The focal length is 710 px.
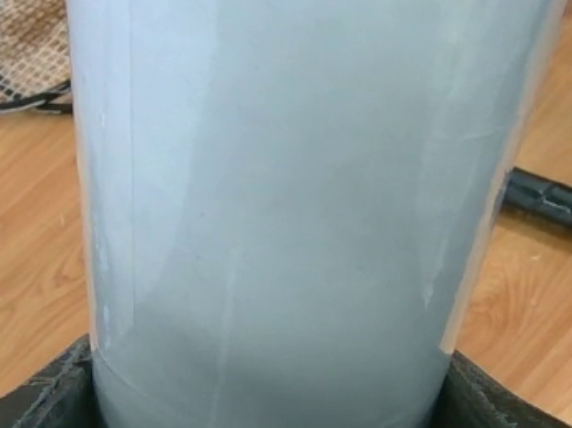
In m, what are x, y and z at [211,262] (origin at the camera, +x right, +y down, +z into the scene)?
(-0.009, 0.006, 0.082)

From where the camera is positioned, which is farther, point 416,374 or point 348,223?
point 416,374

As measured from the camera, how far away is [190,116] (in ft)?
0.244

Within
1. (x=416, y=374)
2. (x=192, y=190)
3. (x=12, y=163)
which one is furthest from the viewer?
(x=12, y=163)

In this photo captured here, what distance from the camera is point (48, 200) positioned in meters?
0.478

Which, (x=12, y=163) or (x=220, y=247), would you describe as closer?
(x=220, y=247)

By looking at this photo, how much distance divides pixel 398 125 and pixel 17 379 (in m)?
0.388

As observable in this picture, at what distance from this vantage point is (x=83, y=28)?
0.080 metres

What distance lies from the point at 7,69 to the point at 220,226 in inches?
20.43

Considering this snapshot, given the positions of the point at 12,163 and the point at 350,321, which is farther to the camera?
the point at 12,163

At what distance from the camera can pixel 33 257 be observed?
17.83 inches

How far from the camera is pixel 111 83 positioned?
79 millimetres

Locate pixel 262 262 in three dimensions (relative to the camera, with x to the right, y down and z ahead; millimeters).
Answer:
(-3, 6, 81)

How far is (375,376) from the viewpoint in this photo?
0.093 meters

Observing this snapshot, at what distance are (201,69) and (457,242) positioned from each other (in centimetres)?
3.8

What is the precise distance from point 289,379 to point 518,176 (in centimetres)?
32.4

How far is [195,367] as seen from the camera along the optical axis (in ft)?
0.300

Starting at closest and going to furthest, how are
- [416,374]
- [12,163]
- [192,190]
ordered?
[192,190]
[416,374]
[12,163]

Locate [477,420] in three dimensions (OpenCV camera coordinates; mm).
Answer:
(28, 31, 103)

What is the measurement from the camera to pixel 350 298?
8.4cm

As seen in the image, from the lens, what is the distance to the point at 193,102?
0.241 feet

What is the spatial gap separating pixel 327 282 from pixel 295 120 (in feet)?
0.066
